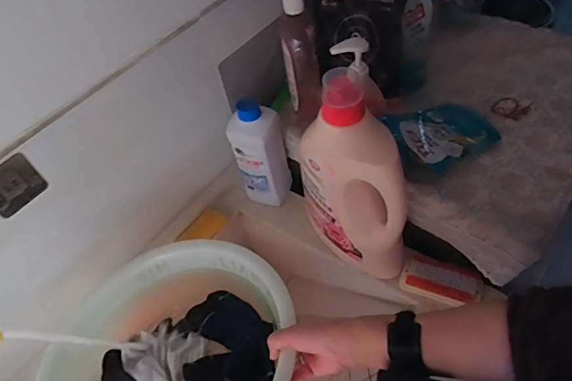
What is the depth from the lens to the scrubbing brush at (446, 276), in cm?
76.3
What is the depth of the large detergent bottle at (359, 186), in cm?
69.8
